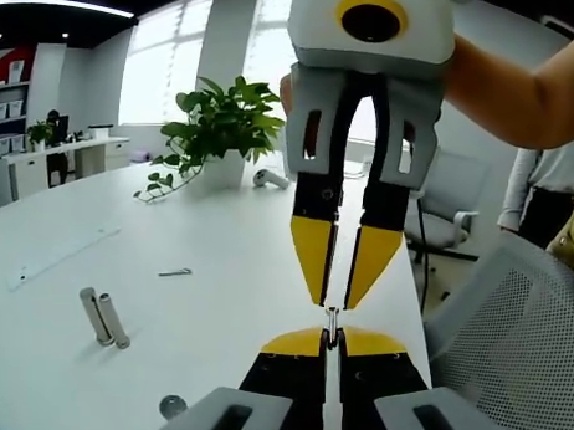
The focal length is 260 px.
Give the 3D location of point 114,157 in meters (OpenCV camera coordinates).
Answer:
(-2.073, -0.656, 2.577)

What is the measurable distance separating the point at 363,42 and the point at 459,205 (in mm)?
1783

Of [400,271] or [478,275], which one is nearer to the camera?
[478,275]

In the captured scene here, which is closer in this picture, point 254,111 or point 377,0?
point 377,0

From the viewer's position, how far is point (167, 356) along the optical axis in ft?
0.725

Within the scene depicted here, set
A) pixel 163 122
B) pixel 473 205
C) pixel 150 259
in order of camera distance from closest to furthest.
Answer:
pixel 150 259 → pixel 473 205 → pixel 163 122

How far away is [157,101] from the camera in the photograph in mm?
2952

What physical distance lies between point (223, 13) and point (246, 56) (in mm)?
748

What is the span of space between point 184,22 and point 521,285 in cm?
383.7

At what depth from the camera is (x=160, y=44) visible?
2.745 meters

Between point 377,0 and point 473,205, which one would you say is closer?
point 377,0

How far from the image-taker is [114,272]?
1.105 ft

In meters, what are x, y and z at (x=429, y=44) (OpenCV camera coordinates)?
(0.054, -0.069, 0.077)

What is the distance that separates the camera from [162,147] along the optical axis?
3.028m

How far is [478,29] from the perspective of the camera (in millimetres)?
1442

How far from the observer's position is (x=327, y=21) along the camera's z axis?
81 millimetres

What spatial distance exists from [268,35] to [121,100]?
2.629 m

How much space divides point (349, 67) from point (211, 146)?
66.4 centimetres

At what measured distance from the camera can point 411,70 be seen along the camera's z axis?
10.0cm

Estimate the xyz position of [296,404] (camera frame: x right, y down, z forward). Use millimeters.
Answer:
(0, 51, 57)

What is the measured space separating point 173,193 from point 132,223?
24.4cm

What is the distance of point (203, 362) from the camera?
22.3 cm

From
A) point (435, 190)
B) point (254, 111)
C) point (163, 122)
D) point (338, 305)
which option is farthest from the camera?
point (163, 122)
